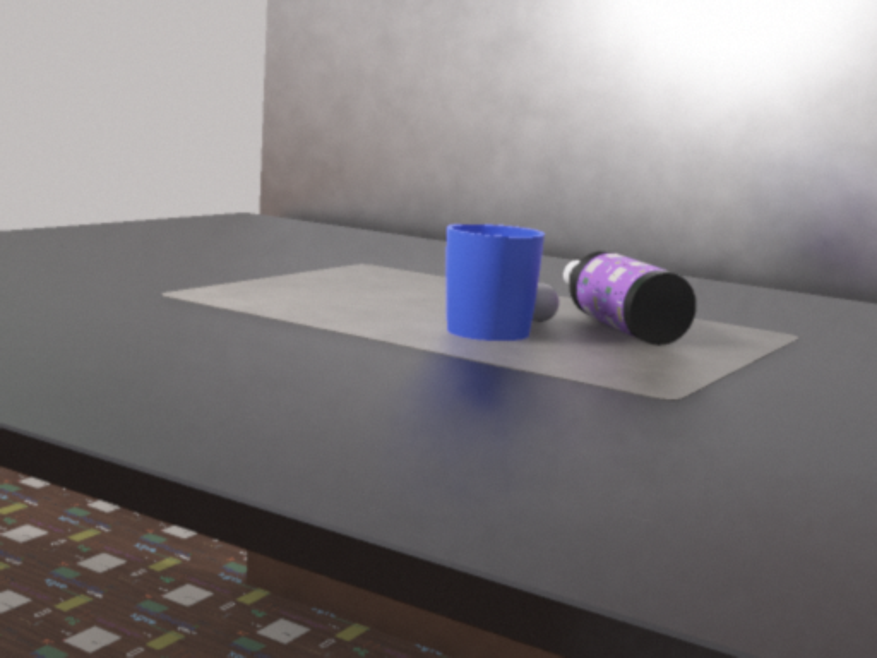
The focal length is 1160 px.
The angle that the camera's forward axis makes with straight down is 78 degrees.
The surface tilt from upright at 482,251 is 2 degrees.
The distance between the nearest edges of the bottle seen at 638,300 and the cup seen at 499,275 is 0.072 metres.
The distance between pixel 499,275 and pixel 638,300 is 0.134 metres.
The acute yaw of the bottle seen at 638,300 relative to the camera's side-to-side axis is 72 degrees.
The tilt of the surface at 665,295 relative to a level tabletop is 90 degrees.
